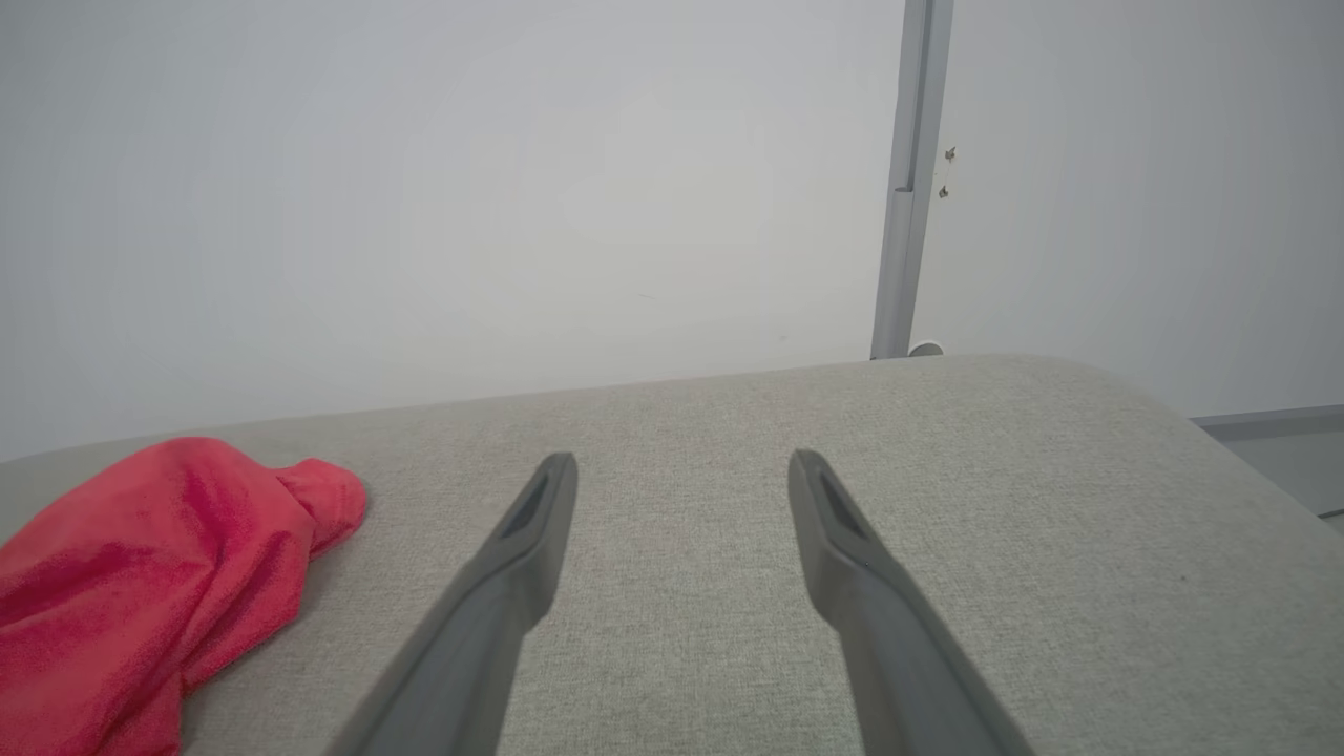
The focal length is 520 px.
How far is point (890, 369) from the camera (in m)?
0.417
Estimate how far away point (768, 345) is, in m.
0.619
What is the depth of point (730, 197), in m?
0.535
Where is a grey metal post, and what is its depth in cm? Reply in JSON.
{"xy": [909, 180], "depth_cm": 56.5}
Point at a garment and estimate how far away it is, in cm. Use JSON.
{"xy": [159, 558], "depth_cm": 21.0}
